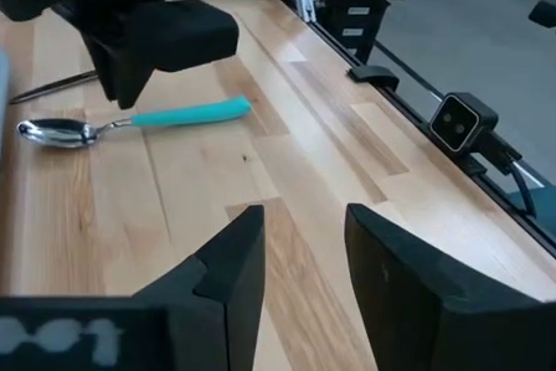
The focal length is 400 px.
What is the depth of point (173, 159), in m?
0.330
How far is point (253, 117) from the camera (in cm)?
39.6
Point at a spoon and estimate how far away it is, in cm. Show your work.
Location: (56, 132)
Edges: (23, 137), (248, 112)
Size in pixels = sqrt((248 - 23)^2 + (137 - 112)^2) = 226 px
Actual size: about 18.7 cm
Depth = focal length * actual size / size in pixels = 400 * 18.7 / 226 = 33.1 cm
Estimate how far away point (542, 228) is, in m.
0.339
